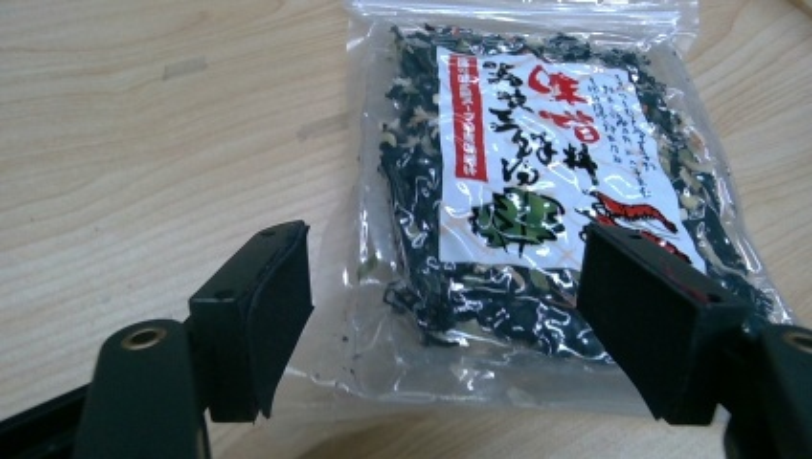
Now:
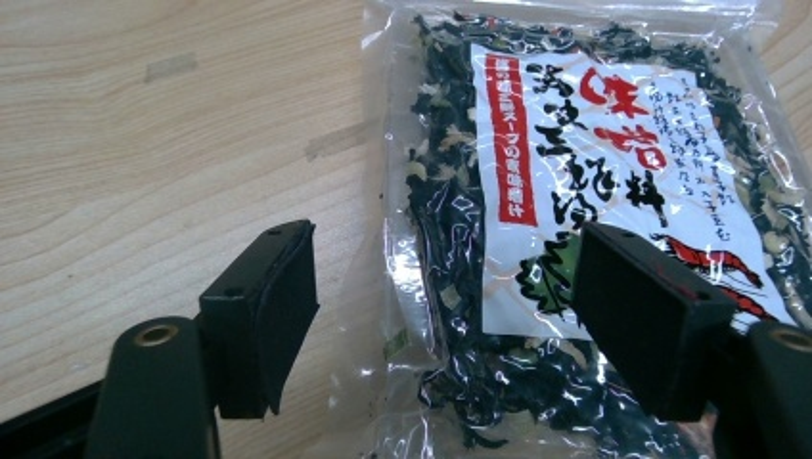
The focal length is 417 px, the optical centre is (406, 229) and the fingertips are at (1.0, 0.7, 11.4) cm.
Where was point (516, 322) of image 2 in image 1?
[468, 253]
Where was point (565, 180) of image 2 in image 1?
[513, 149]
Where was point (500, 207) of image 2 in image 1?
[457, 167]
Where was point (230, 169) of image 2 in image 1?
[234, 147]
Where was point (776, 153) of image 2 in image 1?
[694, 133]
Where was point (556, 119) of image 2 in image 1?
[506, 103]
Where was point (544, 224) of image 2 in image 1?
[493, 181]
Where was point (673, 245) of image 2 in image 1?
[602, 199]
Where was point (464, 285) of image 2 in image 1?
[424, 223]
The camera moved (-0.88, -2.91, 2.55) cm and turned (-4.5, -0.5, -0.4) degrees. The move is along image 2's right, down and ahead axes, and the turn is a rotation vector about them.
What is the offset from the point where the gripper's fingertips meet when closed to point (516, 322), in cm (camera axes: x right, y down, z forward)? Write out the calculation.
Match in image 1: (468, 253)
Lens distortion: small
Corrected for the turn = (468, 253) rotated by (4.5, 0.5, 0.4) degrees = (472, 221)
Shift in y = 221 − 322 = -101 px
Pixels from centre = 221 − 229 = -8 px
Depth = (focal length × move down − pixels from centre × move ahead) / shift = (417 × (-2.91) − (-8) × 2.55) / (-101) = (-1213.47 − (-20.4)) / (-101) = -1193.07 / (-101) = 11.8 cm
Right of the camera = (x − centre x) × depth / focal length = (516 − 406) × 11.8 / 417 = 3.1 cm
Down from the camera = (y − centre y) × depth / focal length = (322 − 229) × 11.8 / 417 = 2.6 cm
From the fingertips = (right, down, depth) − fingertips = (3.1, 2.6, 11.8) − (1.0, 0.7, 11.4) = (2.1, 1.9, 0.4) cm
Between the fingers? no
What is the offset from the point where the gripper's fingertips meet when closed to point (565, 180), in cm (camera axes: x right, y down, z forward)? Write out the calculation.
Match in image 1: (513, 149)
Lens distortion: small
Corrected for the turn = (513, 149) rotated by (4.5, 0.5, 0.4) degrees = (520, 115)
Shift in y = 115 − 180 = -65 px
Pixels from centre = 115 − 229 = -114 px
Depth = (focal length × move down − pixels from centre × move ahead) / shift = (417 × (-2.91) − (-114) × 2.55) / (-65) = (-1213.47 − (-290.7)) / (-65) = -922.77 / (-65) = 14.2 cm
Right of the camera = (x − centre x) × depth / focal length = (565 − 406) × 14.2 / 417 = 5.4 cm
Down from the camera = (y − centre y) × depth / focal length = (180 − 229) × 14.2 / 417 = -1.7 cm
From the fingertips = (right, down, depth) − fingertips = (5.4, -1.7, 14.2) − (1.0, 0.7, 11.4) = (4.4, -2.4, 2.8) cm
Between the fingers? no
